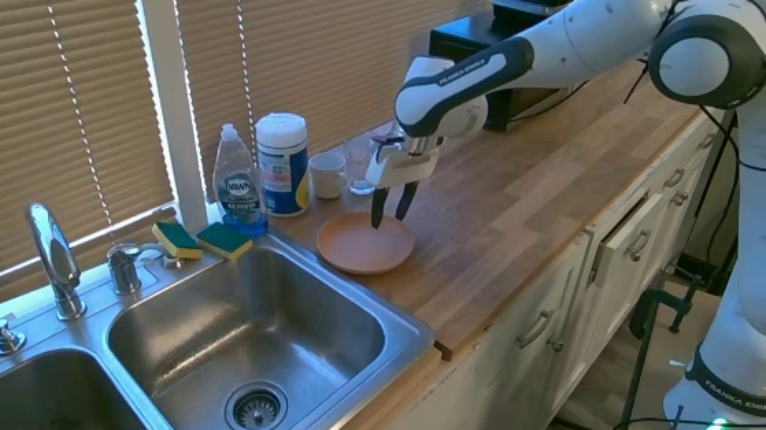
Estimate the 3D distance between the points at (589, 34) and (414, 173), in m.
0.450
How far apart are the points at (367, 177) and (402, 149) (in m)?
0.085
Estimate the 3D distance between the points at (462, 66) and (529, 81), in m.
0.102
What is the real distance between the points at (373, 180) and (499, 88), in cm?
30.1
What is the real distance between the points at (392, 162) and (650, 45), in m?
0.454
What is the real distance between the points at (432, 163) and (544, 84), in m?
0.370
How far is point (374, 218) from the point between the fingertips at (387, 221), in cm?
5.2
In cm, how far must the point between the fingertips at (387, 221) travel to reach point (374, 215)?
5.5
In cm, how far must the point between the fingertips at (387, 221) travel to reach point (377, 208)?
6.6
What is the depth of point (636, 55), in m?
0.747
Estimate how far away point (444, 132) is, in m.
0.938
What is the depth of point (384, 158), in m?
1.019
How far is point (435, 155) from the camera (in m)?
1.143
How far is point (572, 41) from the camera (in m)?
0.763
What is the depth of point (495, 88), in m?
0.827
